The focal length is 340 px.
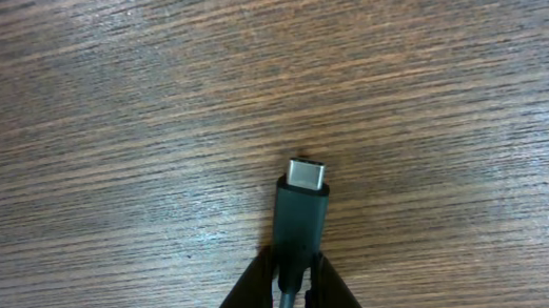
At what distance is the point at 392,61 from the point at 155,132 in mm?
55

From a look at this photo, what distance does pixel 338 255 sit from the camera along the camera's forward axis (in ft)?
0.304

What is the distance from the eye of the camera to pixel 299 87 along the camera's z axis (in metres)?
0.072

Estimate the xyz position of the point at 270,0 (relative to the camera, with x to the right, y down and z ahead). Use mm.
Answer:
(-1, -30, 65)

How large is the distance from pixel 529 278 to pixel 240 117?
89 millimetres

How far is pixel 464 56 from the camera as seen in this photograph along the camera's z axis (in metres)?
0.065

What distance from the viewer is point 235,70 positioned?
7.2 centimetres

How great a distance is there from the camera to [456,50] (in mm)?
65

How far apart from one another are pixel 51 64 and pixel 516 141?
0.104 metres

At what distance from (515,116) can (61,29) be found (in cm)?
9.7

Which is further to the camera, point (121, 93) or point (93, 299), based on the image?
point (93, 299)

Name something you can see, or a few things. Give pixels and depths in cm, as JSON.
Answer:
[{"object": "charger", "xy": [302, 208], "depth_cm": 8.2}]

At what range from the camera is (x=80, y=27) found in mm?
72

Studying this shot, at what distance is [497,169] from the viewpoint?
7.6cm

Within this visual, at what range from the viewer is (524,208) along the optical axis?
0.080 meters

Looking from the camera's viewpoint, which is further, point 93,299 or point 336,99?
point 93,299

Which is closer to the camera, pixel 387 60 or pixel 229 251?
pixel 387 60

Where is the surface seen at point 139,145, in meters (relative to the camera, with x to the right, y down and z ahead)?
(-0.032, -0.002, 0.083)
